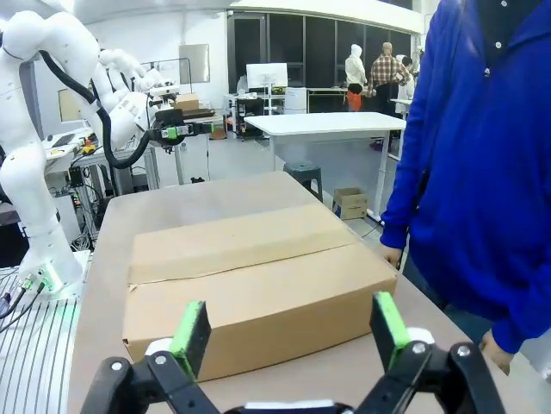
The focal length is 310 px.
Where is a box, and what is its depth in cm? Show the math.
Pixel: (350, 203)
Endpoints: (350, 188), (350, 218)
Span in the image = 218 − 188 = 30 px
True span ≈ 24.2 cm
Depth = focal length × true span ÷ span in the image = 310 × 24.2 ÷ 30 = 250.1 cm
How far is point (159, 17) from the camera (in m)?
4.094
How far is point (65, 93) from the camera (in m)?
2.388
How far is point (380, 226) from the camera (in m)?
2.349
